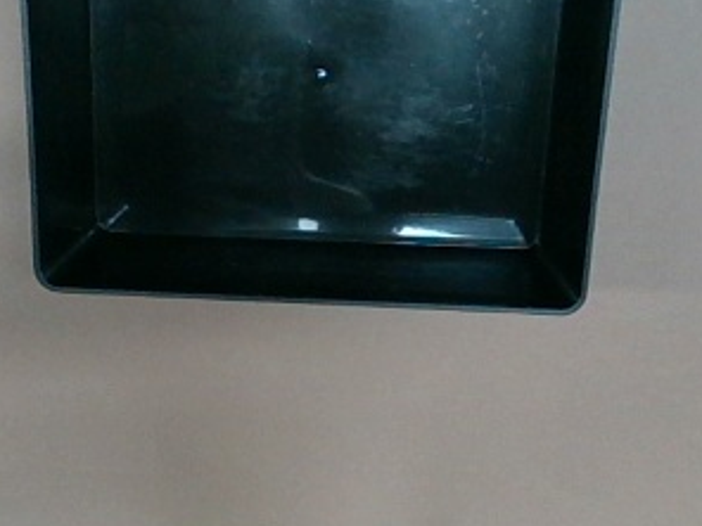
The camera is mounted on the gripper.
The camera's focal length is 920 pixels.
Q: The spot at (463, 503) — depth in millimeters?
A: 687 mm
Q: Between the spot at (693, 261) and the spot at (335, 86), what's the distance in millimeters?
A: 268 mm
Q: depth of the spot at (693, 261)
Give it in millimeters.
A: 628 mm
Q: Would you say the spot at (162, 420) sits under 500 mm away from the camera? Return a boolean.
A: false
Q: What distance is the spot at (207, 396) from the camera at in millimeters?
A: 666 mm
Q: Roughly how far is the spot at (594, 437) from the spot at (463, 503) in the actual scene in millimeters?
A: 107 mm
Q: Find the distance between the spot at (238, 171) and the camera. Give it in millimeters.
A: 618 mm
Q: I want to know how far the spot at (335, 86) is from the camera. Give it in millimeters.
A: 600 mm
